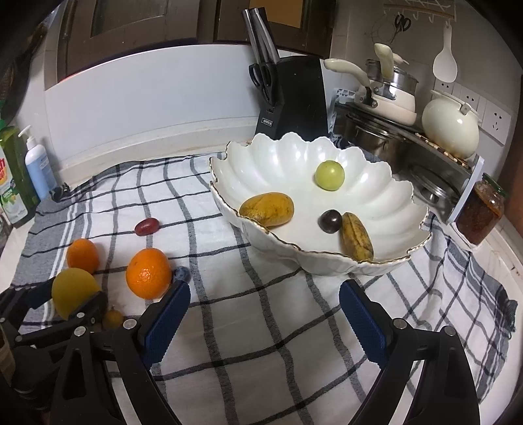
**Question:** Would sliding the black knife block at pixel column 290, row 94 a little rightward in the image bring it nearer to the small yellow fruit at pixel column 112, row 318?
**Answer:** no

**Question:** To line the black knife block at pixel column 290, row 94 up vertically with the small yellow fruit at pixel column 112, row 318 in the picture, must the black knife block at pixel column 290, row 94 slide to the right?
**Answer:** no

**Question:** If the photo were flipped horizontally, which side would the white scalloped bowl at pixel column 376, row 186 be on, right or left?
**Answer:** left

